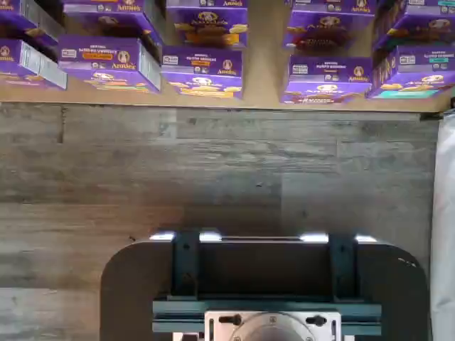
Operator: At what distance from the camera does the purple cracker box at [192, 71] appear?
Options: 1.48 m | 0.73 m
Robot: 0.73 m
